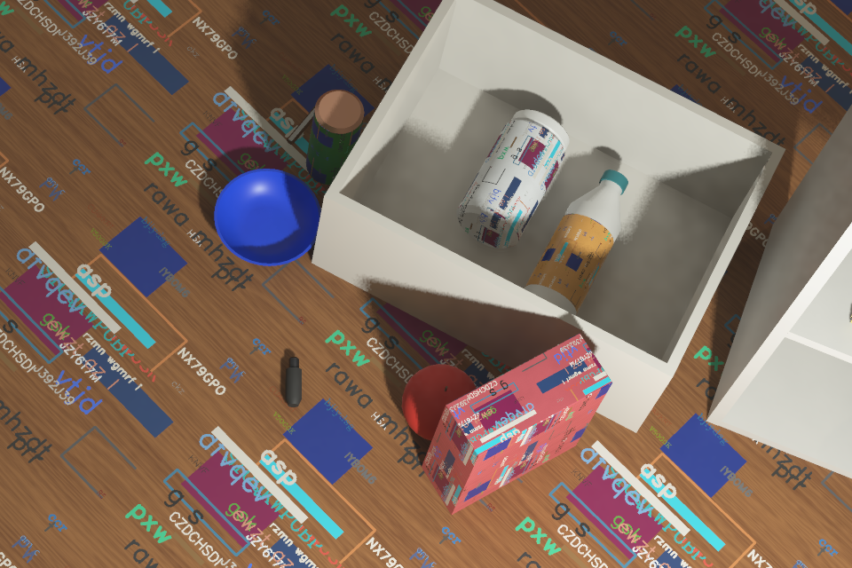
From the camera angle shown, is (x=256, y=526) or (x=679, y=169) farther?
(x=679, y=169)

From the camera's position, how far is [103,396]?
2.231 metres

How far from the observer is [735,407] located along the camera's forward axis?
2302 millimetres

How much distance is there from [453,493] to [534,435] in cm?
12.8

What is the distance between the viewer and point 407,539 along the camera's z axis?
87.05 inches

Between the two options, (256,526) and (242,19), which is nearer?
(256,526)

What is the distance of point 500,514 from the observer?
7.332 feet

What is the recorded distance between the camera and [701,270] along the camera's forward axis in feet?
7.793

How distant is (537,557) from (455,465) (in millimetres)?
163

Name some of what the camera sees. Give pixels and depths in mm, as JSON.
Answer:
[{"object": "plug", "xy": [293, 382], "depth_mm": 2245}]

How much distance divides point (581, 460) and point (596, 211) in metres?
0.273

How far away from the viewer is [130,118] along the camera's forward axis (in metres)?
2.364

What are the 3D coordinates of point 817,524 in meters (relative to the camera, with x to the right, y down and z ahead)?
(0.422, 0.258, 2.275)

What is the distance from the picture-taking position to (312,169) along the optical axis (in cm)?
234.0

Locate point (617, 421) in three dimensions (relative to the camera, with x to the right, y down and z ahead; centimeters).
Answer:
(20.7, 14.8, 228.8)

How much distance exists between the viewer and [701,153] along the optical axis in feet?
7.622

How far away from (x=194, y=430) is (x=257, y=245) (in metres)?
0.224
